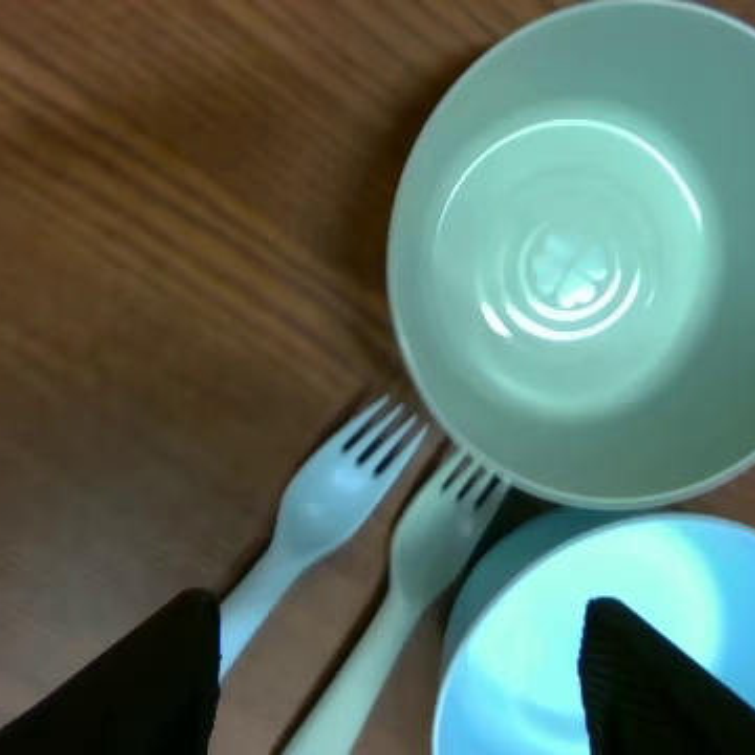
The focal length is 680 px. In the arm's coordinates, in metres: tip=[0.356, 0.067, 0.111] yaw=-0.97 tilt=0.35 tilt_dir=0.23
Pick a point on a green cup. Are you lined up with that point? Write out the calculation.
Green cup: at (628, 231)
Going straight down, the gripper lands at: (353, 442)
Offset right in the image ≈ 0.083 m
Offset up in the image ≈ 0.064 m
Image right, in the arm's axes = (cos(yaw), sin(yaw)) = (cos(-0.97), sin(-0.97)) = (0.565, -0.825)
Image up, in the arm's axes = (-sin(yaw), cos(yaw)) = (0.825, 0.565)
Move = offset right · image right + offset up · image up = 0.083 · (0.565, -0.825) + 0.064 · (0.825, 0.565) = (0.100, -0.032) m
Goal = tip + move = (0.356, 0.067) + (0.100, -0.032) = (0.456, 0.035) m
Distance to move = √(0.100² + (-0.032)²) = 0.105 m
Lined up (within 0.02 m)? 0.105 ≥ 0.02, so no
